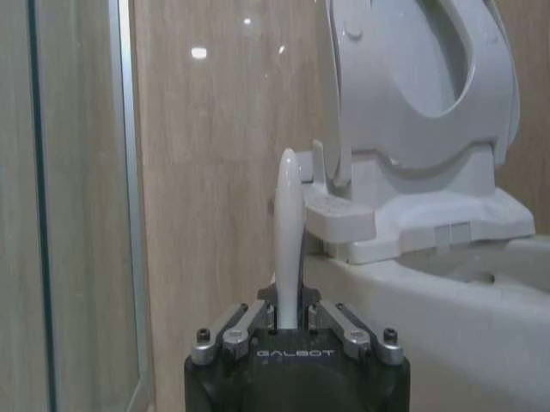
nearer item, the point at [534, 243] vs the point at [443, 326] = The point at [443, 326]
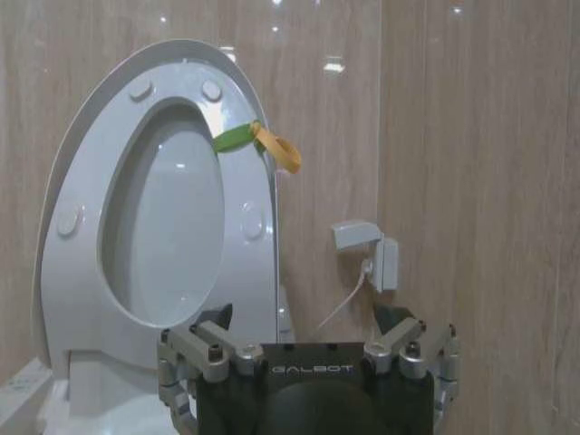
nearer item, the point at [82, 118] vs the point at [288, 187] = The point at [82, 118]
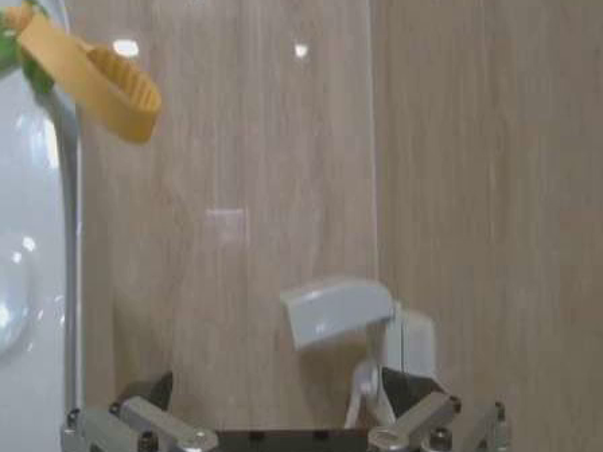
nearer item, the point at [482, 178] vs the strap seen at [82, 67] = The strap seen at [82, 67]
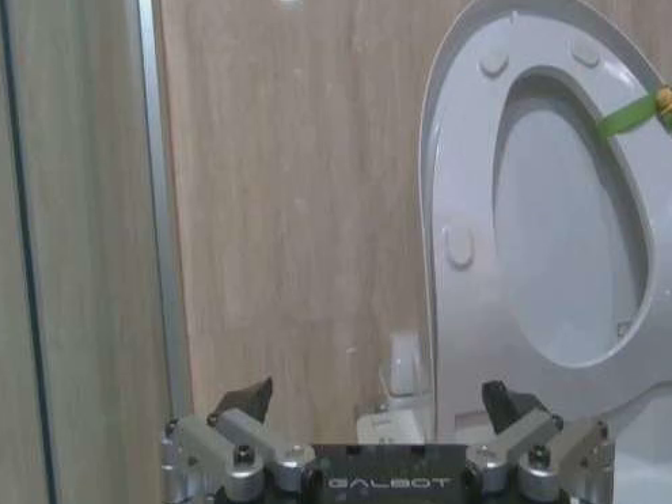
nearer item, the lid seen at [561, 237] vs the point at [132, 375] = The lid seen at [561, 237]
